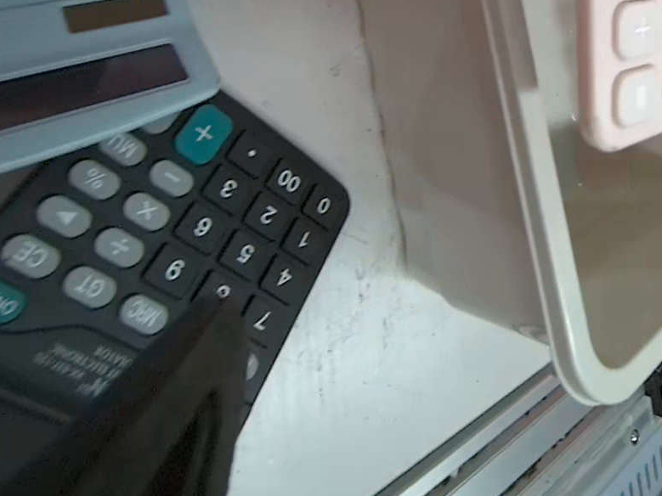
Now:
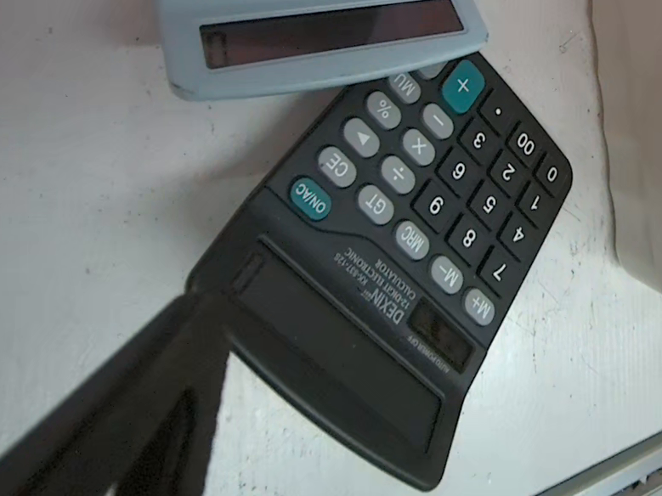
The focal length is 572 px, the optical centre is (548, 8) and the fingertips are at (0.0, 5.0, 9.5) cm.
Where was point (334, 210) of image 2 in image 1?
[29, 306]
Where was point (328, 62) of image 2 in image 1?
out of view
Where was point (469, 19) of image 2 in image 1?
[196, 66]
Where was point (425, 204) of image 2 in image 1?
[159, 271]
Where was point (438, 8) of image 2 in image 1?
[157, 57]
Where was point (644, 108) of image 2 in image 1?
[415, 128]
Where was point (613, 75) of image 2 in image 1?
[389, 94]
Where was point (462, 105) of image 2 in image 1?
[204, 155]
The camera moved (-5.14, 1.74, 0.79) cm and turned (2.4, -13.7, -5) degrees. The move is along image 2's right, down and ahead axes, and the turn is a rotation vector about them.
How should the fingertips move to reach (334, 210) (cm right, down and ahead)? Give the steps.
In image 1: (29, 306)
Lens distortion: small
With the camera's turn undone = (29, 306) rotated by (-2.4, 13.7, 5) degrees = (210, 251)
Disparity in x = 210 - 334 = -124 px
Pixels from centre = 210 - 548 = -338 px
Depth = (focal length * move right - pixels from centre * move ahead) / disparity = (572 * (-5.14) - (-338) * 0.79) / (-124) = (-2940.08 - (-267.02)) / (-124) = -2673.06 / (-124) = 21.6 cm
Right of the camera: about -8.1 cm
Down from the camera: about 7.1 cm
Offset = (right, down, depth) - fingertips = (-8.1, 7.1, 21.6) - (0.0, 5.0, 9.5) = (-8.1, 2.1, 12.1) cm
Is that point where the fingertips would close? no
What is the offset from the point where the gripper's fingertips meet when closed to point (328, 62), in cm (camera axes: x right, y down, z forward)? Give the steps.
In image 1: out of view, so can't triangulate
Depth: about 21.1 cm
Right of the camera = (x - centre x) * depth / focal length = (328 - 548) * 21.1 / 572 = -8.1 cm
Down from the camera = (y - centre y) * depth / focal length = (62 - 8) * 21.1 / 572 = 2.0 cm
Offset = (right, down, depth) - fingertips = (-8.1, 2.0, 21.1) - (0.0, 5.0, 9.5) = (-8.1, -3.0, 11.6) cm
Is that point where the fingertips would close? no
